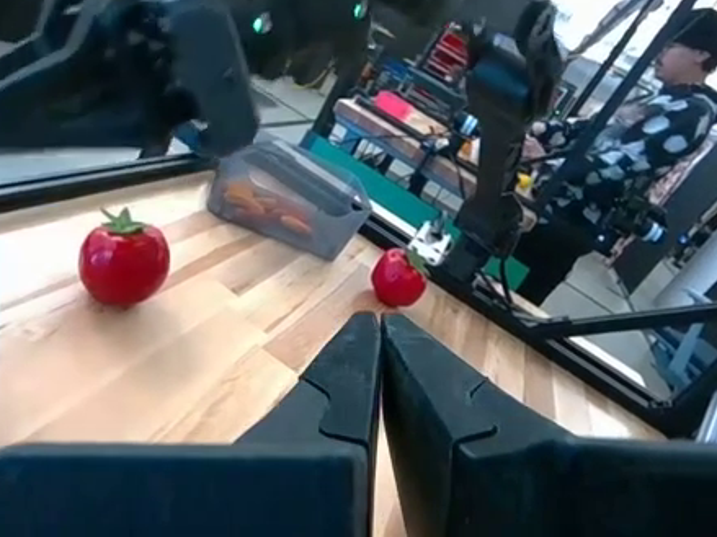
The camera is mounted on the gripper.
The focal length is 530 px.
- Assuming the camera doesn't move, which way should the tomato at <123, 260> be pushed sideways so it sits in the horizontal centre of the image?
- Right
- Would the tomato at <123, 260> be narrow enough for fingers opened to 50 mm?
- No
